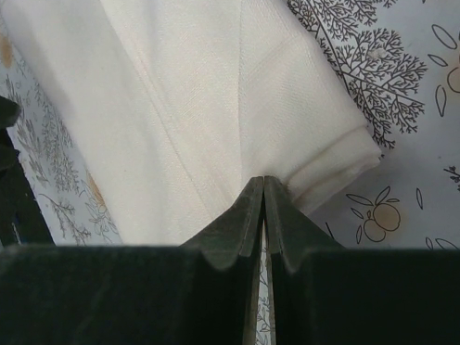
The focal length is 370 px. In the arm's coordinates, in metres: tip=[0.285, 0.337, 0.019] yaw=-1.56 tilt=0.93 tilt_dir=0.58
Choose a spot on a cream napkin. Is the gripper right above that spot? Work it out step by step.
Cream napkin: at (188, 87)
Spot straight below the gripper: (278, 180)
Offset right in the image ≈ -0.042 m
Offset up in the image ≈ 0.040 m
Image right, in the arm's axes = (cos(yaw), sin(yaw)) = (cos(-1.56), sin(-1.56)) = (0.011, -1.000)
Image up, in the arm's axes = (-sin(yaw), cos(yaw)) = (1.000, 0.011)
Move = offset right × image right + offset up × image up = -0.042 × (0.011, -1.000) + 0.040 × (1.000, 0.011) = (0.040, 0.042) m
Target = tip + move = (0.285, 0.337) + (0.040, 0.042) = (0.325, 0.379) m
Distance to move = √(0.040² + 0.042²) = 0.058 m
Lined up (within 0.02 m)? 0.058 ≥ 0.02, so no
